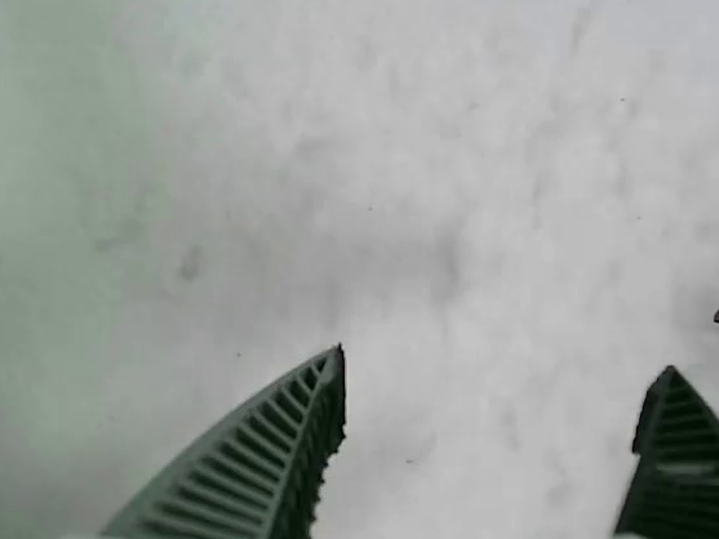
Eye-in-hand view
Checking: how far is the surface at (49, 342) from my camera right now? 18.7 cm
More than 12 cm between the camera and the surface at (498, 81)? yep
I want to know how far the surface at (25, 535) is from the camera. 18.2 cm
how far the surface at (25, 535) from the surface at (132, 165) 11.9 cm
